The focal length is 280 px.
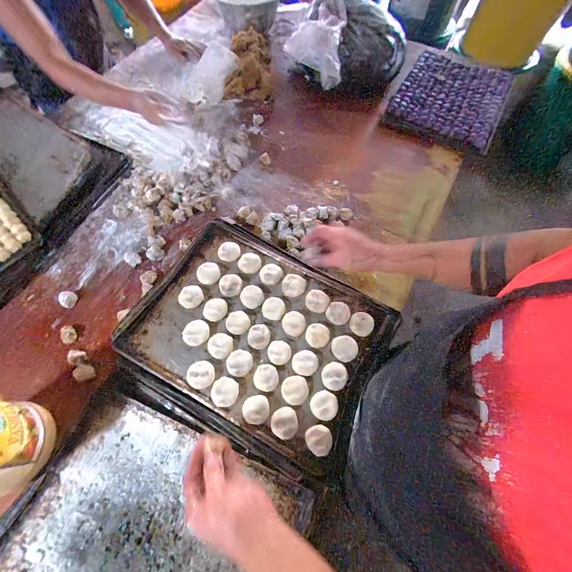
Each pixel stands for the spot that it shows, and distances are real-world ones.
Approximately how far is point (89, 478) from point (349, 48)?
4.008 feet

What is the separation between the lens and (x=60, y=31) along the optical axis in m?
0.851

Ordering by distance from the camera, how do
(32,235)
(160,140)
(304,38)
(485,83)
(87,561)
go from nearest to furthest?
1. (87,561)
2. (32,235)
3. (304,38)
4. (160,140)
5. (485,83)

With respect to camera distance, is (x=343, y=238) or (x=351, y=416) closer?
(x=351, y=416)

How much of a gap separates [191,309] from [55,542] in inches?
16.91

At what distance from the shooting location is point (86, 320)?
63.8cm

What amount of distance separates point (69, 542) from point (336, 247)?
26.52 inches

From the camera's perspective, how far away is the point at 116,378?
56.6 cm

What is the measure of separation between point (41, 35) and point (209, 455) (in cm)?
106.0

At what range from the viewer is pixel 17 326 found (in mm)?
632

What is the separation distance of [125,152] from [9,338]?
0.555 metres

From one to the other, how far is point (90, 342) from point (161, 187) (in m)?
0.406

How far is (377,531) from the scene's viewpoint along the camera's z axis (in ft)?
1.140

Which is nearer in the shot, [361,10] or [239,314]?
[239,314]

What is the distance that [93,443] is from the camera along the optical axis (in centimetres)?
52.4

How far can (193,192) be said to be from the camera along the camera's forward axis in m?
0.759

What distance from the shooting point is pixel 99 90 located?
0.721 m

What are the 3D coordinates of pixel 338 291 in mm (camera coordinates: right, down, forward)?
(110, 11, 593)

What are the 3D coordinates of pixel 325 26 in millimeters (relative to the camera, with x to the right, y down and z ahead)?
(109, -723, 790)

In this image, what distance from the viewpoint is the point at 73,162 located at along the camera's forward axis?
0.742 m

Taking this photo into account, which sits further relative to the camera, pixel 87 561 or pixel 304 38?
pixel 304 38

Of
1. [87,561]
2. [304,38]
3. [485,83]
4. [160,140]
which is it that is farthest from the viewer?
[485,83]

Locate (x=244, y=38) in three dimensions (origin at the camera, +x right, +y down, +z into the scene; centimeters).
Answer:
(-13.2, -79.3, 90.9)
